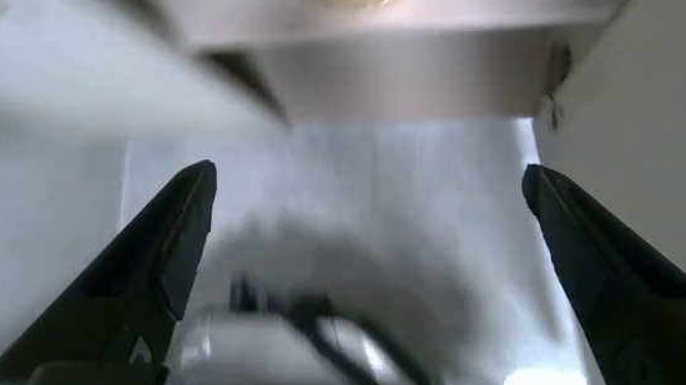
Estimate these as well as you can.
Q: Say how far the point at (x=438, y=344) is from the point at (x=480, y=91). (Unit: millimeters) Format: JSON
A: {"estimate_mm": 439}
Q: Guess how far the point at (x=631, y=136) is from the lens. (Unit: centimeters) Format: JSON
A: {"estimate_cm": 31.2}
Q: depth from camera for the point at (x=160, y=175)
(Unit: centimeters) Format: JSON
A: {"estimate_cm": 91.3}
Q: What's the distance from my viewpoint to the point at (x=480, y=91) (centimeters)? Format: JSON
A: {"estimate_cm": 62.4}
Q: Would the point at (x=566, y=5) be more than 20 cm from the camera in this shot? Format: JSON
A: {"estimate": true}
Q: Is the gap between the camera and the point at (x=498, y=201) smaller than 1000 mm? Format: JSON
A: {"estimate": true}
